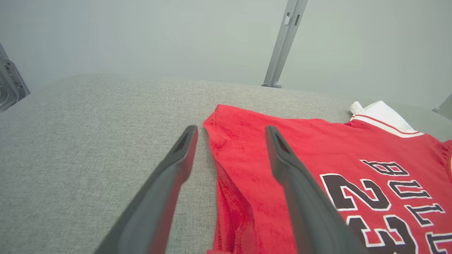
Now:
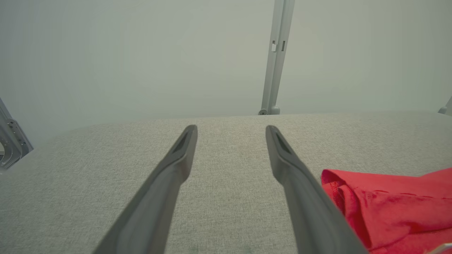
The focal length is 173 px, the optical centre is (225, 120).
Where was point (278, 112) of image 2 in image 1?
[280, 87]
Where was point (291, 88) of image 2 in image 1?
[296, 66]
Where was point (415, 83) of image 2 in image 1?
[415, 80]
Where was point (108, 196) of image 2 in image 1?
[120, 136]
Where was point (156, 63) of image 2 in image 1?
[164, 19]
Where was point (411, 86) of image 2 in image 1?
[411, 83]
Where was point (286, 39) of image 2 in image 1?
[301, 13]
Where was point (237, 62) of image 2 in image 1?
[248, 31]
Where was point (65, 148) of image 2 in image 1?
[72, 91]
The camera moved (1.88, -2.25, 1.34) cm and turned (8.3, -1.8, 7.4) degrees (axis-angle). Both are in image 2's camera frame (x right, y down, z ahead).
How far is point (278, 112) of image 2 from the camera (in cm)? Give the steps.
Match in image 1: (280, 87)
Lens distortion: small
Corrected for the turn = (280, 87) rotated by (-8.3, 1.8, -7.4) degrees = (282, 105)
Disparity in y = 105 − 112 = -7 px, too small to triangulate
Depth by eye ≈ 75.3 cm
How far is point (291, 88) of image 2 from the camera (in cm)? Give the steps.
Match in image 1: (296, 66)
Lens distortion: small
Corrected for the turn = (296, 66) rotated by (-8.3, 1.8, -7.4) degrees = (294, 83)
Disparity in y = 83 − 88 = -5 px, too small to triangulate
Depth by eye ≈ 70.4 cm
